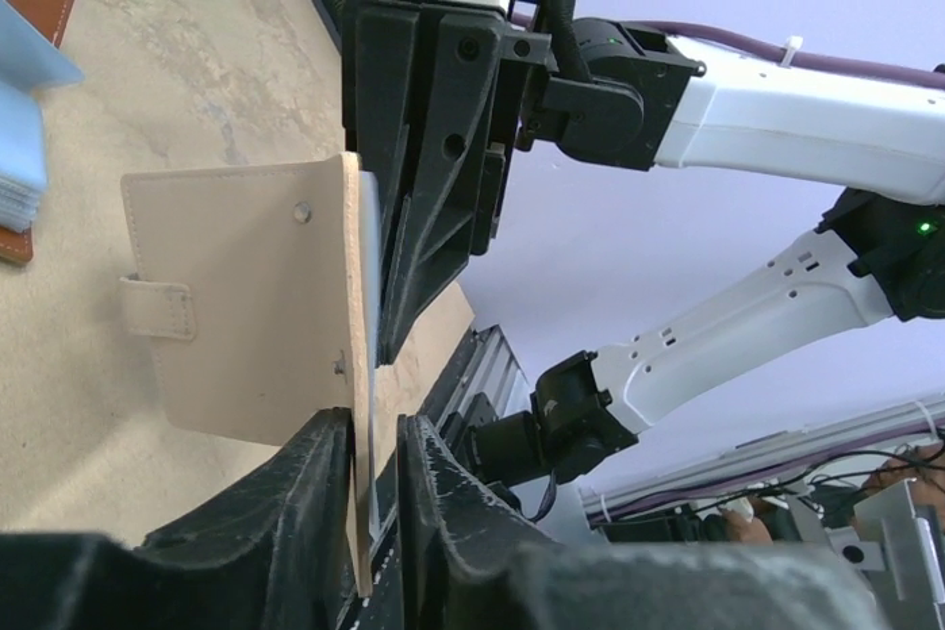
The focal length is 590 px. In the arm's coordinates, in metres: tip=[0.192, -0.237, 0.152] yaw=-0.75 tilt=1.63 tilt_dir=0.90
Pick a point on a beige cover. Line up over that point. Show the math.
Beige cover: at (241, 296)
Where the gripper would land: (48, 571)
Gap right in the picture ≈ -0.026 m (measured parallel to the ground, though from here the point appears right of the landing spot)
Gap up in the picture ≈ 0.051 m
Picture right, in the arm's axes = (cos(yaw), sin(yaw)) = (cos(-0.75), sin(-0.75)) = (0.732, -0.682)
Picture up, in the arm's axes = (-sin(yaw), cos(yaw)) = (0.682, 0.732)
Move = gap right × picture right + gap up × picture up = -0.026 × (0.732, -0.682) + 0.051 × (0.682, 0.732) = (0.016, 0.055) m
Goal = tip + move = (0.192, -0.237) + (0.016, 0.055) = (0.208, -0.182) m
Distance to move = √(0.016² + 0.055²) = 0.057 m
Lined up to begin with (within 0.02 m)? 0.057 ≥ 0.02, so no
